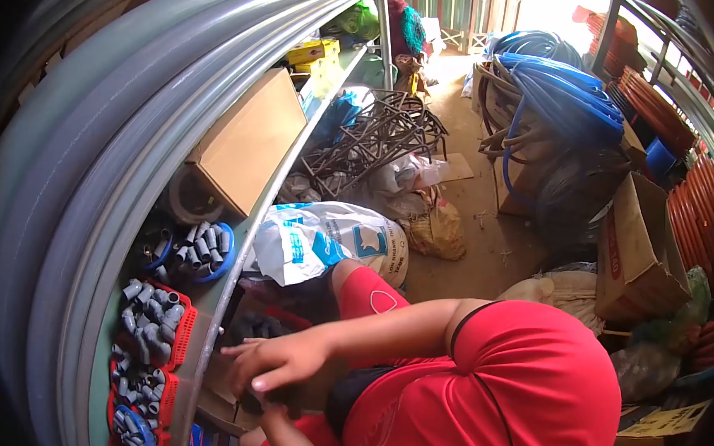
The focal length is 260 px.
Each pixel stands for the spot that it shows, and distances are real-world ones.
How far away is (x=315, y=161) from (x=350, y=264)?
0.711 metres

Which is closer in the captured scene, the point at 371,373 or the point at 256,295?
the point at 371,373

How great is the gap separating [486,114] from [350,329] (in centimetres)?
111.4

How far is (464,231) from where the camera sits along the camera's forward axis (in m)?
1.307

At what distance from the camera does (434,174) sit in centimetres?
127.0

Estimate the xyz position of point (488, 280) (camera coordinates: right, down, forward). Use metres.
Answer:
(0.702, 0.308, 1.210)

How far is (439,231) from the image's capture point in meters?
1.214

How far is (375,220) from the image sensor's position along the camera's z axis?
1.053 meters

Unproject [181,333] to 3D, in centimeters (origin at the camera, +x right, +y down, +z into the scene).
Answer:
(-43.8, 27.2, 47.9)

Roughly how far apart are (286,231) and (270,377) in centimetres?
48.3

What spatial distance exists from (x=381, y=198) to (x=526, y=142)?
0.759 m

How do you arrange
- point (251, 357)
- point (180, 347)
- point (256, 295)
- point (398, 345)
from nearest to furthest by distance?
point (251, 357)
point (398, 345)
point (180, 347)
point (256, 295)

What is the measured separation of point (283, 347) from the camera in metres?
0.302

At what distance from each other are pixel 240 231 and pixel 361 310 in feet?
1.264

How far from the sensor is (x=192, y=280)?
0.560 meters

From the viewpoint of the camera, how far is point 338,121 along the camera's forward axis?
1284 mm

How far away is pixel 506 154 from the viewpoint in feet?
2.657

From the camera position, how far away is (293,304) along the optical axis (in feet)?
3.908

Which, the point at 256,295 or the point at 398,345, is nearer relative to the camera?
the point at 398,345

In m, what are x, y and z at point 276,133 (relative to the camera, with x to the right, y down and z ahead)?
(-0.260, -0.287, 0.757)

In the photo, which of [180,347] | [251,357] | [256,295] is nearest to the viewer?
[251,357]

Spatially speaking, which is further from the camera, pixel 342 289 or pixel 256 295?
pixel 256 295

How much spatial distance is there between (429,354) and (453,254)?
950mm
